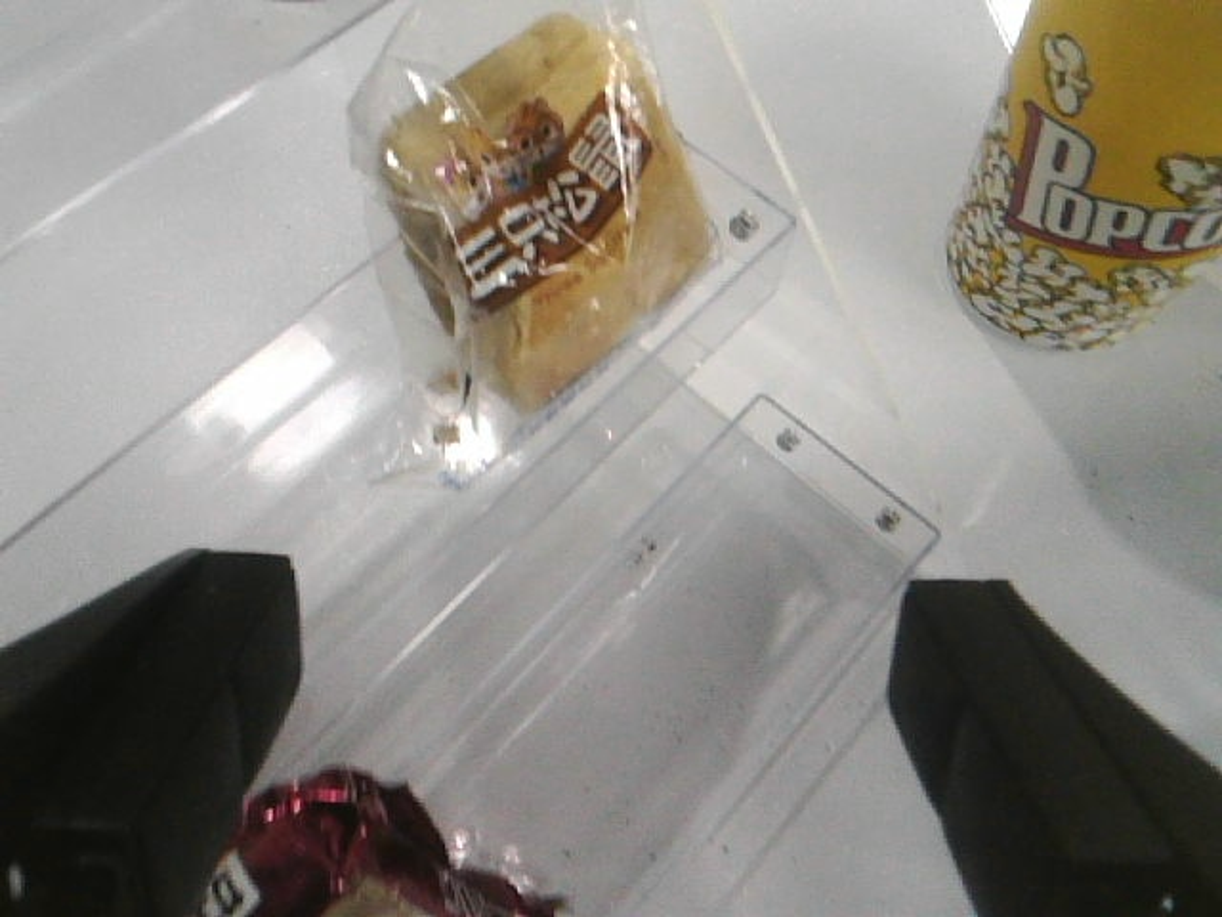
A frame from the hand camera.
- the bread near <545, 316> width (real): 7.3 cm
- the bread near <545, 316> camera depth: 22.7 cm
